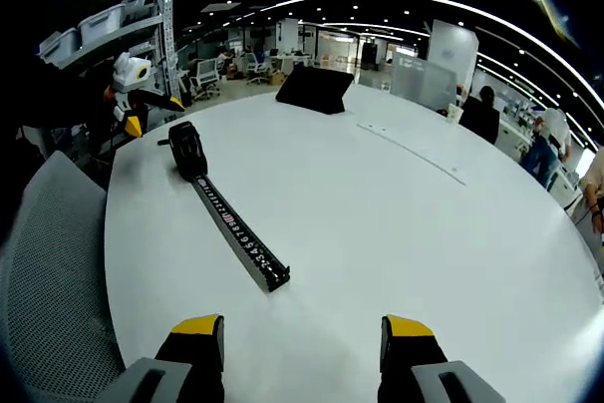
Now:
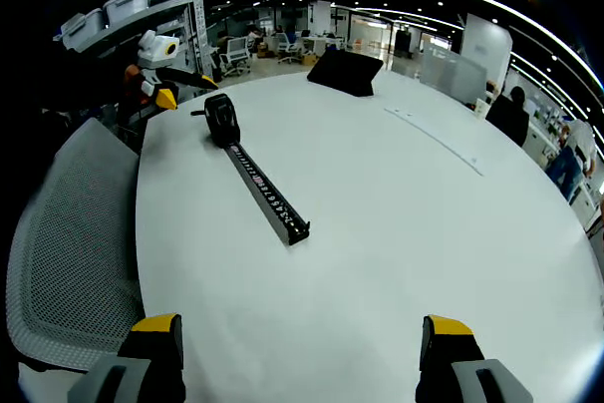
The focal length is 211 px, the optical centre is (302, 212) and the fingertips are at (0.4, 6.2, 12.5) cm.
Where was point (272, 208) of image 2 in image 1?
[246, 252]
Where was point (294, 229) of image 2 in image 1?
[273, 274]
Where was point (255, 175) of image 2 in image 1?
[225, 212]
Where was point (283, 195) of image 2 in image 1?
[257, 235]
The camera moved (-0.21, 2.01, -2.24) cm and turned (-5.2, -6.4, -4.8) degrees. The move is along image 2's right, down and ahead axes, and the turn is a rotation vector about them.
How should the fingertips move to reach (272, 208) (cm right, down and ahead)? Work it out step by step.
In image 1: (246, 252)
Lens distortion: small
Without the rotation = (246, 252) rotated by (5.2, 6.4, 4.8) degrees = (269, 228)
Disparity in y = 228 - 208 = 20 px
Pixels from centre = 228 - 212 = 16 px
Depth = (focal length * move down - pixels from centre * move ahead) / disparity = (211 * 2.01 - 16 * (-2.24)) / 20 = (424.11 - (-35.84)) / 20 = 459.95 / 20 = 23.0 cm
Right of the camera = (x - centre x) * depth / focal length = (272 - 302) * 23.0 / 211 = -3.3 cm
Down from the camera = (y - centre y) * depth / focal length = (208 - 212) * 23.0 / 211 = -0.4 cm
Offset = (right, down, depth) - fingertips = (-3.3, -0.4, 23.0) - (0.4, 6.2, 12.5) = (-3.7, -6.6, 10.5) cm
Between the fingers? no
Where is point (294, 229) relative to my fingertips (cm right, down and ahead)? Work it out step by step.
In image 1: (273, 274)
Lens distortion: small
Without the rotation = (273, 274) rotated by (5.2, 6.4, 4.8) degrees = (293, 252)
Disparity in y = 252 - 229 = 23 px
Pixels from centre = 252 - 212 = 40 px
Depth = (focal length * move down - pixels from centre * move ahead) / disparity = (211 * 2.01 - 40 * (-2.24)) / 23 = (424.11 - (-89.6)) / 23 = 513.71 / 23 = 22.3 cm
Right of the camera = (x - centre x) * depth / focal length = (294 - 302) * 22.3 / 211 = -0.8 cm
Down from the camera = (y - centre y) * depth / focal length = (229 - 212) * 22.3 / 211 = 1.8 cm
Offset = (right, down, depth) - fingertips = (-0.8, 1.8, 22.3) - (0.4, 6.2, 12.5) = (-1.2, -4.4, 9.8) cm
Between the fingers? no
